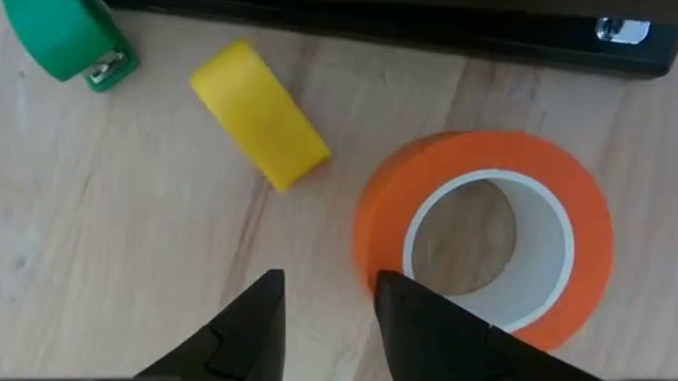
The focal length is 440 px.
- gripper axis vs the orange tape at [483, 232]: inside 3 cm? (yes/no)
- No.
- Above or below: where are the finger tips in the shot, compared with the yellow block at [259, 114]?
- Below.
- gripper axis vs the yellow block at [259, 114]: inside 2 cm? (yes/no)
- No.
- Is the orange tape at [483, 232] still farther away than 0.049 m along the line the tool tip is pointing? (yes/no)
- No.
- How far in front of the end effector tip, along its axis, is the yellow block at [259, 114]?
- About 9 mm.
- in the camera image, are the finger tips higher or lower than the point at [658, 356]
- Higher.
